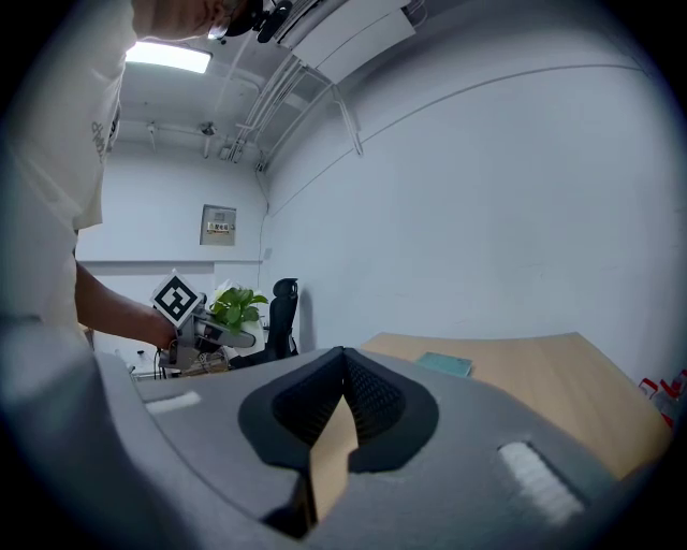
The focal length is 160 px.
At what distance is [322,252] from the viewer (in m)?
1.358

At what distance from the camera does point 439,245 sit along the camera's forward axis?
2.446 feet

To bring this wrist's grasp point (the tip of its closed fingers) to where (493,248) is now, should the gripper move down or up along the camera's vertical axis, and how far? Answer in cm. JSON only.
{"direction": "up", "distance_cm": 15.1}

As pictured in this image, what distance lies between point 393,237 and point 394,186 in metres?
0.320

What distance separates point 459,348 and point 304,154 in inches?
82.91

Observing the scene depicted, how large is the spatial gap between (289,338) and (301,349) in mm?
415

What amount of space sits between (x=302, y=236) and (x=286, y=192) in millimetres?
718

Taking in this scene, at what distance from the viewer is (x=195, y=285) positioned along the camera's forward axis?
155.2 cm

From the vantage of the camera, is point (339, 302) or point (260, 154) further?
point (260, 154)

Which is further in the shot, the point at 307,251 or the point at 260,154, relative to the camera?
the point at 260,154

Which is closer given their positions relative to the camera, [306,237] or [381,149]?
[381,149]

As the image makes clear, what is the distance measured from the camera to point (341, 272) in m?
1.210

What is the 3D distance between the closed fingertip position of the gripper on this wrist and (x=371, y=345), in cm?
73.3

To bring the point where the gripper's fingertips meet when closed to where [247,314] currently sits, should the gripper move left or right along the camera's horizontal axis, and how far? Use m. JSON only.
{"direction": "left", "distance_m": 0.159}

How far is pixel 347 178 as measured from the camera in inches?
45.53

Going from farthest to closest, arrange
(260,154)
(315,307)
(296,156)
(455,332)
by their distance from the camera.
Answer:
(260,154) > (296,156) > (315,307) > (455,332)

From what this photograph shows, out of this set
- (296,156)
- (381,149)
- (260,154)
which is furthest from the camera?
(260,154)

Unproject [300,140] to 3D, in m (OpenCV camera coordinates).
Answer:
(-0.531, -1.568, 1.614)

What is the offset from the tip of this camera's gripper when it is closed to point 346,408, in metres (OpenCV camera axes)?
(0.012, 0.295, 0.231)

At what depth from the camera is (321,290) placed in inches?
54.35

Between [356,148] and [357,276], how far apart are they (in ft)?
3.148

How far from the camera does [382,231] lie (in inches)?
38.11

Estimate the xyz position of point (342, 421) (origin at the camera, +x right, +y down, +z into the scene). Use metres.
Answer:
(-0.003, 0.348, 0.295)

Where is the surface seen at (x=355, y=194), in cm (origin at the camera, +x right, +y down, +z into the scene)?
(8.3, -54.3, 110.4)

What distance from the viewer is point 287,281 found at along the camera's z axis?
1.321 metres

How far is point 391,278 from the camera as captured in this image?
0.936 m

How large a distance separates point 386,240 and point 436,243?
0.953 feet
